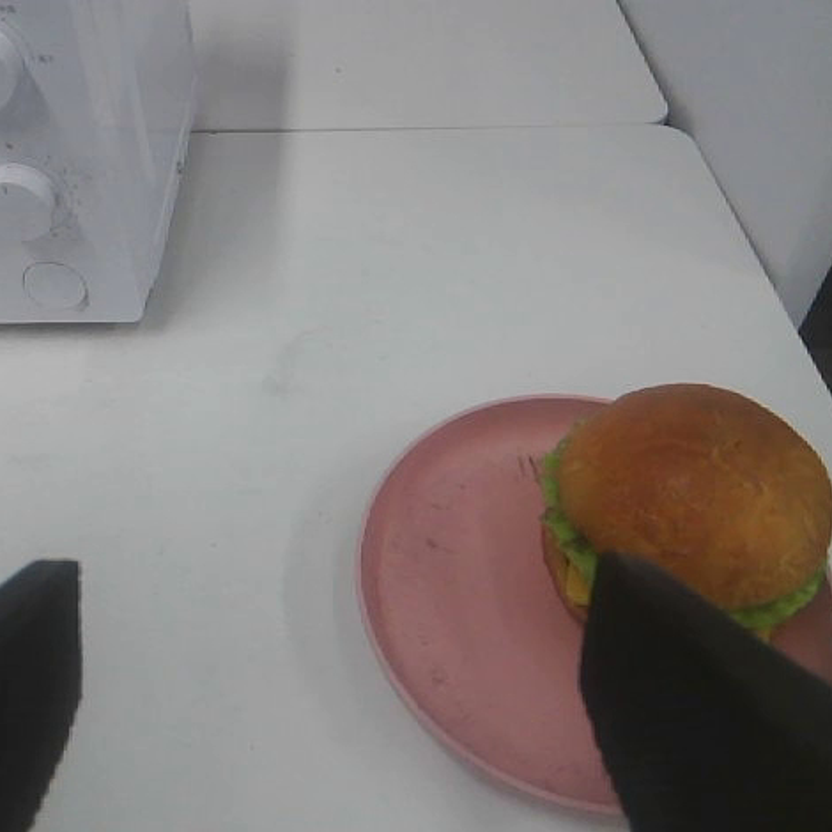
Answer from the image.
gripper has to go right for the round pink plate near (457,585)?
Yes.
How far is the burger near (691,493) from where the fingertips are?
24.7 cm.
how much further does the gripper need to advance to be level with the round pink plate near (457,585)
25.3 cm.
